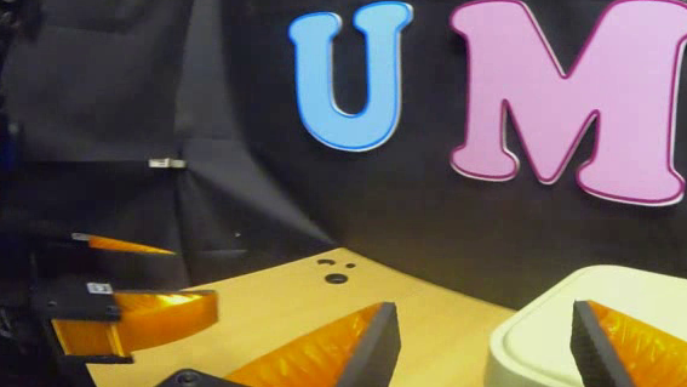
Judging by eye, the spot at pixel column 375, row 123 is 67.6 centimetres from the camera.
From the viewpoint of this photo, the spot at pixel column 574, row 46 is 38.6 centimetres away.
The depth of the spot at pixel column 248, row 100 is 89.2 centimetres.
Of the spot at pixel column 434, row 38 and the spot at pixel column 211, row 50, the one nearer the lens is the spot at pixel column 434, row 38.
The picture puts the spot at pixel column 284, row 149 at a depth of 87.3 centimetres.
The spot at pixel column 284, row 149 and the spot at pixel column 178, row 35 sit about 45.6 centimetres from each other.
